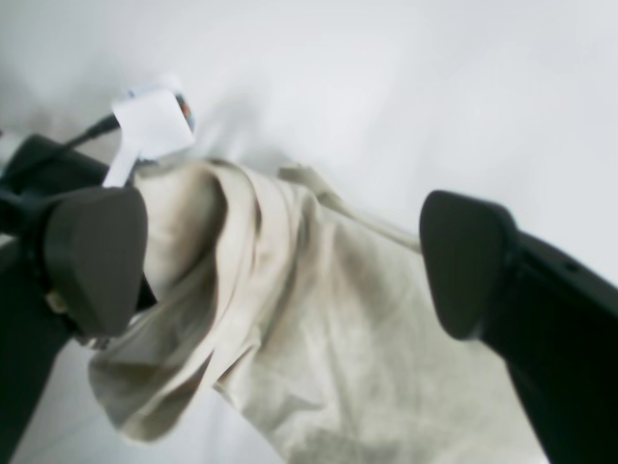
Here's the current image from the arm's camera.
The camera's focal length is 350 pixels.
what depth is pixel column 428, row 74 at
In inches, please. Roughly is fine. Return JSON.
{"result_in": 12}
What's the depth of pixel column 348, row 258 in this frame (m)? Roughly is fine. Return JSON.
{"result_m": 0.26}
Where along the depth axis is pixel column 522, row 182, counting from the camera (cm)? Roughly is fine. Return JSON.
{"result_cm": 28}
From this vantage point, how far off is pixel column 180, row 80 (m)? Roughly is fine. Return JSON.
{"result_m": 0.32}
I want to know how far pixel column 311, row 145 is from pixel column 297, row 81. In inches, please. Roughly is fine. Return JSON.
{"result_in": 3}
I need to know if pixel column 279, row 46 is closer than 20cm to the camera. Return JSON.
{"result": false}
